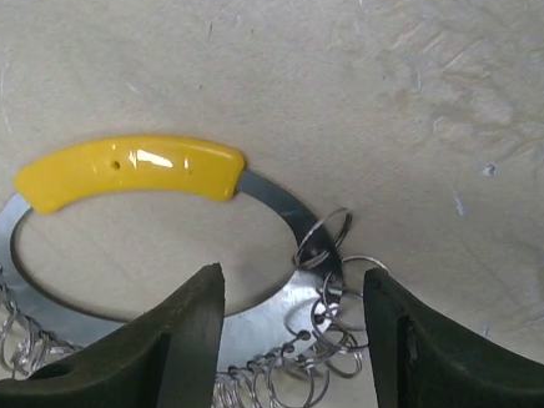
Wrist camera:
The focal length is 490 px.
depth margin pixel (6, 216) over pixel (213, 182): 1.1 inches
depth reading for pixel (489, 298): 5.8 inches
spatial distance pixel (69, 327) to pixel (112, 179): 2.7 inches
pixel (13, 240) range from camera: 7.3 inches
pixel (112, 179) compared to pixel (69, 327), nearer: Pixel (112, 179)
